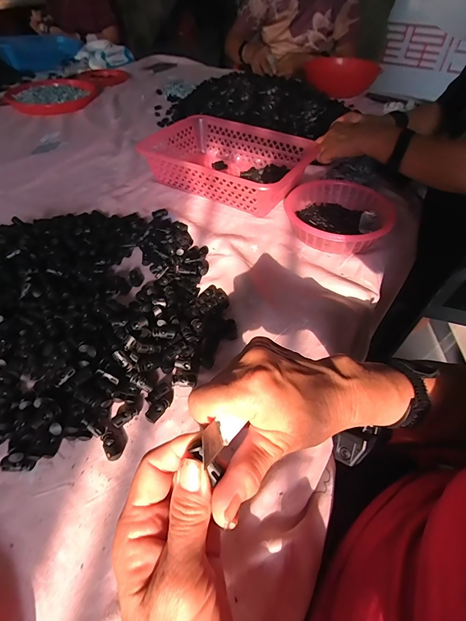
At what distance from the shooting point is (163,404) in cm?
34.5

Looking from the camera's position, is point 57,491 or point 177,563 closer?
point 177,563

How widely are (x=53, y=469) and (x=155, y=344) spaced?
0.154 meters

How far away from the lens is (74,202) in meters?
0.618

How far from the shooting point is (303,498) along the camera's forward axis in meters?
0.295

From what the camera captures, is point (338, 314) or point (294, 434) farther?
point (338, 314)

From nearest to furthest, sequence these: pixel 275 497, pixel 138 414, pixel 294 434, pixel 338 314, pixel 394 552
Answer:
pixel 294 434 → pixel 394 552 → pixel 275 497 → pixel 138 414 → pixel 338 314

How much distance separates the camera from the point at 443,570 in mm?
207

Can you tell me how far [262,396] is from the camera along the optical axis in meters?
0.201

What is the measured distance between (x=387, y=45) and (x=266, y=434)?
210.1 cm

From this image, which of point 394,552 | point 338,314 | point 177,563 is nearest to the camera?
point 177,563

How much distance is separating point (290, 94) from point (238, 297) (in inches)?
25.02

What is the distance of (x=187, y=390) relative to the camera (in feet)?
1.191

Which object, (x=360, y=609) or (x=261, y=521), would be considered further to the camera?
(x=261, y=521)

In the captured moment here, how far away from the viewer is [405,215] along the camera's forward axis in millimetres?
586

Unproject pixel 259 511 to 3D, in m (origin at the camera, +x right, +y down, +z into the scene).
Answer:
(0.022, 0.173, 0.279)

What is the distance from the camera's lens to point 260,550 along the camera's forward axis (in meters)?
0.259

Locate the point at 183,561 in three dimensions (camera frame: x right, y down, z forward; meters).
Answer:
(-0.025, 0.127, 0.165)

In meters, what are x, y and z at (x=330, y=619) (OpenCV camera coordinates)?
(0.074, 0.236, 0.248)

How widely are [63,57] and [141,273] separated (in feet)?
3.778

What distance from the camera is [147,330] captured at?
38.6 centimetres

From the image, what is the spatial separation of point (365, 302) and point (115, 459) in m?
0.357

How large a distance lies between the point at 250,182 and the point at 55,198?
0.383 meters
